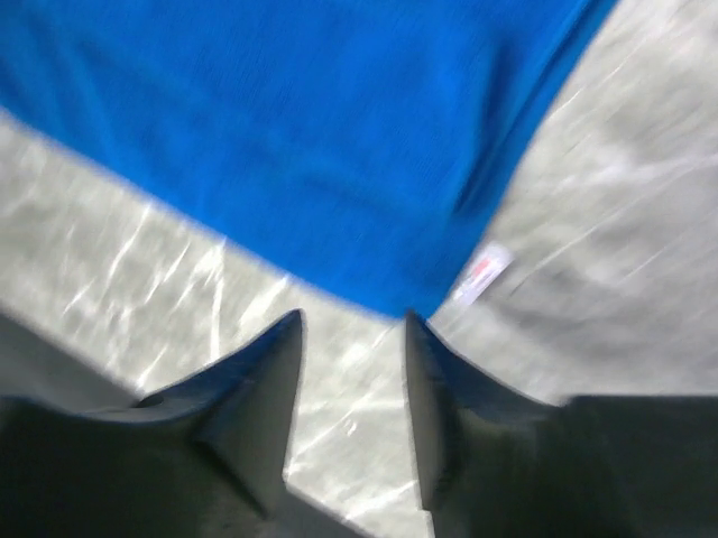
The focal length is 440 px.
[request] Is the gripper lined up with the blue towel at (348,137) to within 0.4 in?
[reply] No.
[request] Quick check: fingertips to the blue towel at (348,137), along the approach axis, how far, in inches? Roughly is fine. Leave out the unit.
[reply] 3
